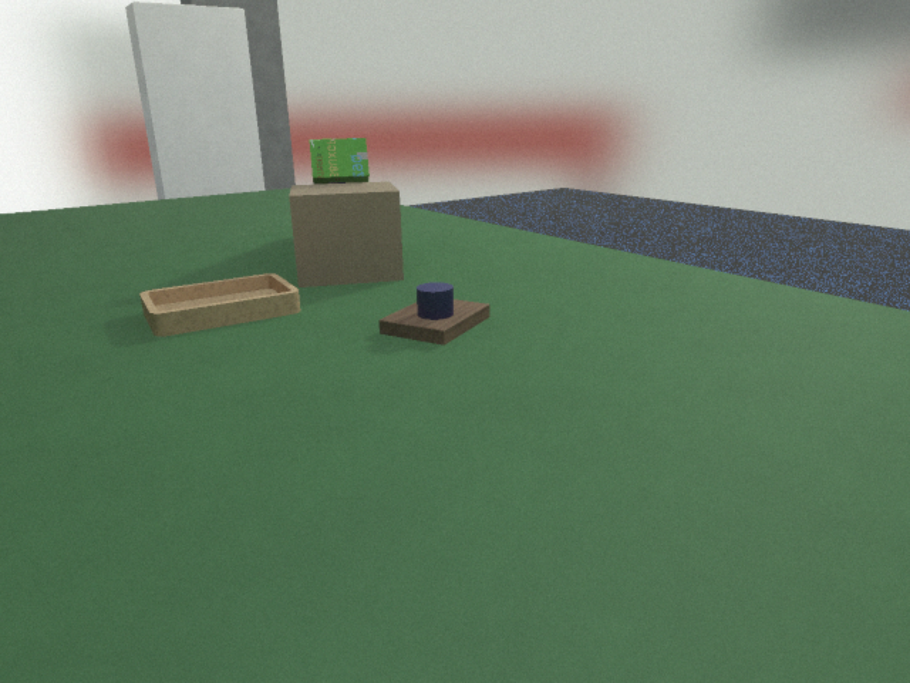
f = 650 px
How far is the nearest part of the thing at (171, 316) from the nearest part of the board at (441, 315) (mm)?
Roughly 100 millimeters.
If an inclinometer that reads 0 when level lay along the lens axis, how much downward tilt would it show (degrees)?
Roughly 20°.
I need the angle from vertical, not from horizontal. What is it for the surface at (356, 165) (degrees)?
Roughly 26°.
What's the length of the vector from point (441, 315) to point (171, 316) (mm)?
Roughly 218 millimeters.
